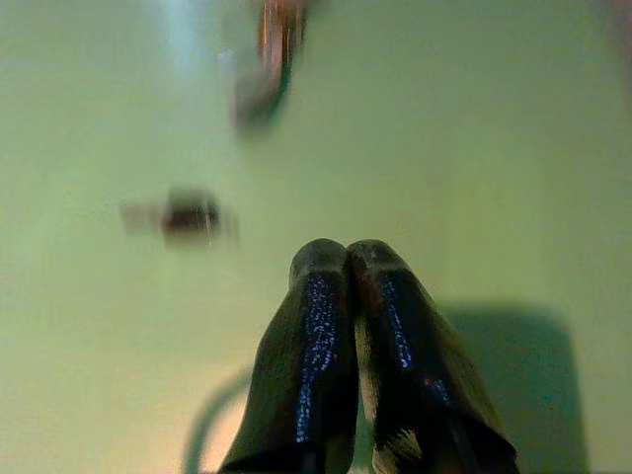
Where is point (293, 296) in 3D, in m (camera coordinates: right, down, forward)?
(-0.004, 0.012, 0.076)

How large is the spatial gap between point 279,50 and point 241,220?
0.338 feet

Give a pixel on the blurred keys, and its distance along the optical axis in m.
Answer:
(267, 70), 0.195 m

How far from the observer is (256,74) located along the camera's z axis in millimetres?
194

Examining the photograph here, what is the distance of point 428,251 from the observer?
140 mm

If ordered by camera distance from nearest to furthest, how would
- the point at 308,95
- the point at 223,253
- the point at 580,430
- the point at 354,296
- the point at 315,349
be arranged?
the point at 315,349
the point at 354,296
the point at 580,430
the point at 223,253
the point at 308,95

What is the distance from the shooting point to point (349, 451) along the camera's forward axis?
0.070 metres

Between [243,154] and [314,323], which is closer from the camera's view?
[314,323]

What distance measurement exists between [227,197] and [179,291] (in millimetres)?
41

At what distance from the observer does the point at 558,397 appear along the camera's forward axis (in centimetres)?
11.5

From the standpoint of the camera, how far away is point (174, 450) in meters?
0.113

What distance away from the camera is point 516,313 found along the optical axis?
0.127 m

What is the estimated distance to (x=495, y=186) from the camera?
0.499ft

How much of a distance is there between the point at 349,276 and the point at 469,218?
0.080 m

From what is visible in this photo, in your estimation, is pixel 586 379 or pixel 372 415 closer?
pixel 372 415

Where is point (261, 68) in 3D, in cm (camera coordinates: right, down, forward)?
(-2.8, -8.2, 19.6)

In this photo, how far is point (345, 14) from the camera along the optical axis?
215 mm

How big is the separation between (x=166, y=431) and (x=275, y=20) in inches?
7.90
